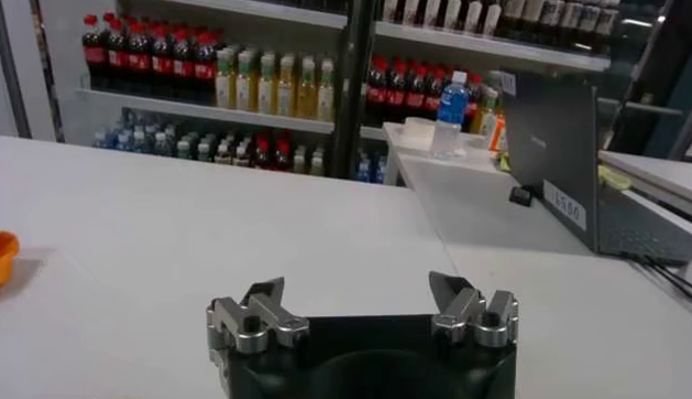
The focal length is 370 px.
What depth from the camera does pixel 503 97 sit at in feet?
2.53

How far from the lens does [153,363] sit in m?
0.28

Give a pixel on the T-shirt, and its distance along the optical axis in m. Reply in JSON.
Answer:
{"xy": [4, 257], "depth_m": 0.323}

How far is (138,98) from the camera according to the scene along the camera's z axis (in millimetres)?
1246

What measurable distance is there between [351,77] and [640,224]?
2.808ft

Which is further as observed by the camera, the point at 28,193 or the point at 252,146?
the point at 252,146

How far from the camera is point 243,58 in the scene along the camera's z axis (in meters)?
1.25

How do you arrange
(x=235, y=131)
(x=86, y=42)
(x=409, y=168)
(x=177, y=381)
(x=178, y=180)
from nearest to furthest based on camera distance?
1. (x=177, y=381)
2. (x=178, y=180)
3. (x=409, y=168)
4. (x=86, y=42)
5. (x=235, y=131)

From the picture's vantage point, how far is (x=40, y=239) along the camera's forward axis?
39.0 cm

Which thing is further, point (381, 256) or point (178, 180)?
point (178, 180)

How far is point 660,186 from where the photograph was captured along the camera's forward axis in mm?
1060

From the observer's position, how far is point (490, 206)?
0.66 meters

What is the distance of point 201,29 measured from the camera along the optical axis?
1.37m

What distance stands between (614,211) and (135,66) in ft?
4.66

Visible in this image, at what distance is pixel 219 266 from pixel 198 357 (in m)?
0.12

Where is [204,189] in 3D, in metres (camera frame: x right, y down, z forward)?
(-0.214, -0.016, 0.552)

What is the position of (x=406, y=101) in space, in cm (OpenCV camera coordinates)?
(22.1, -35.4, 132.8)

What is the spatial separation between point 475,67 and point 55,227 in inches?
59.23
